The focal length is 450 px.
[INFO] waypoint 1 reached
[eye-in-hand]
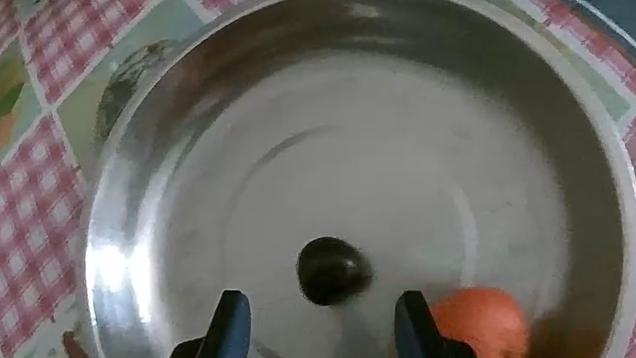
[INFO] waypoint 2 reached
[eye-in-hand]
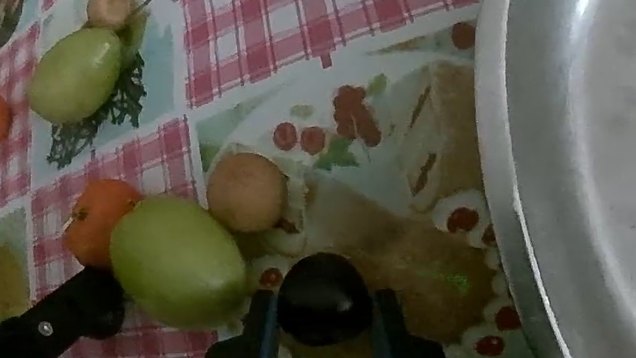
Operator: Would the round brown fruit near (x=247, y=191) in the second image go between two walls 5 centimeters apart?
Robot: Yep
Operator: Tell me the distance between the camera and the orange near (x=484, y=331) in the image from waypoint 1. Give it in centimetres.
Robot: I'd say 13.5 centimeters.
